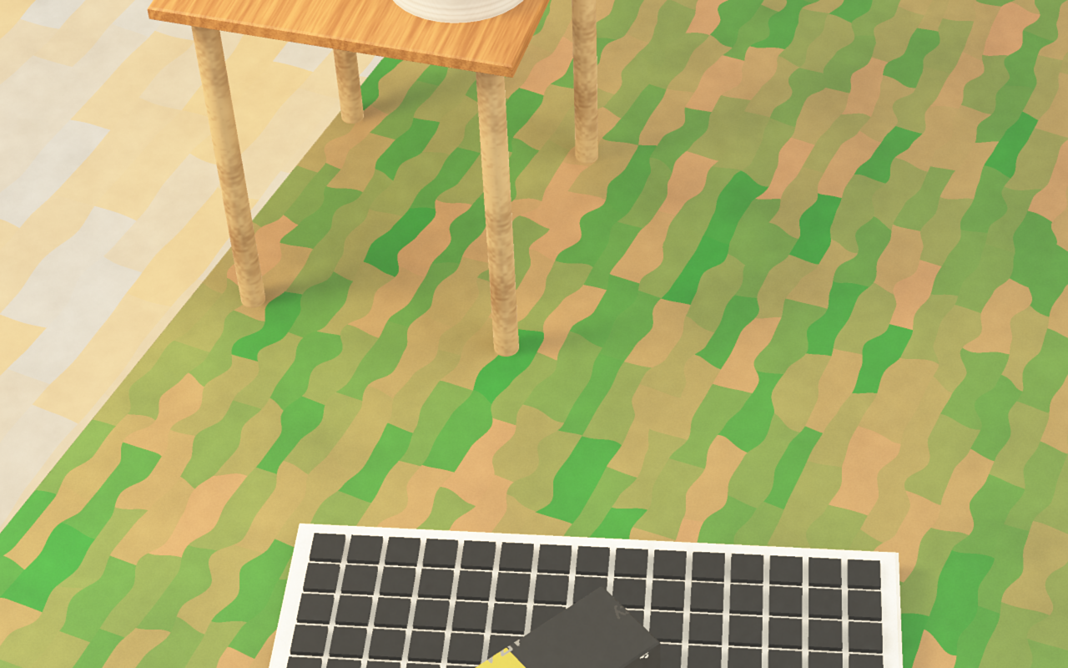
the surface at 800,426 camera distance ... 45 inches.
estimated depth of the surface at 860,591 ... 41 inches.
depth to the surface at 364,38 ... 41 inches.
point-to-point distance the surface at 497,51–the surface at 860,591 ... 12 inches.
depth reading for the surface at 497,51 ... 41 inches.
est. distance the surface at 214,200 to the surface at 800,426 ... 57 inches.
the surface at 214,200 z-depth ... 97 inches.
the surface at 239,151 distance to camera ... 45 inches.
